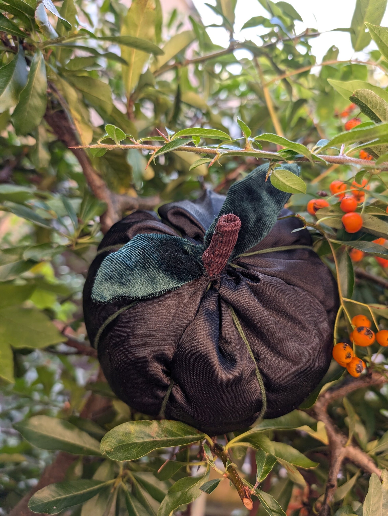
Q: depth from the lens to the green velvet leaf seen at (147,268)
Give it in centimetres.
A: 16.9
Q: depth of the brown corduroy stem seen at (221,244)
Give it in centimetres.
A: 16.0
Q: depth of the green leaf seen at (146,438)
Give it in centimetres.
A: 17.5
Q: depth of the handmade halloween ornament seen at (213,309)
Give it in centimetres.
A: 17.9
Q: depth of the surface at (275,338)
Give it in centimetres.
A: 17.3
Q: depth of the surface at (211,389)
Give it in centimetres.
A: 16.8
